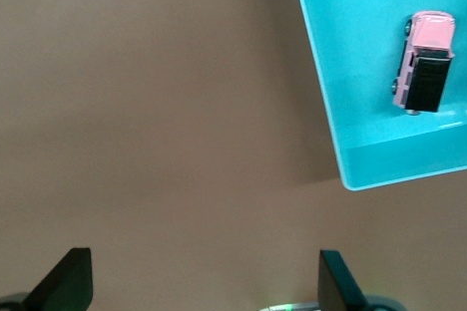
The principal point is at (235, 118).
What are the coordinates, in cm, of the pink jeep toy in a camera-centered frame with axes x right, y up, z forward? [21.5, 4.2, 44.8]
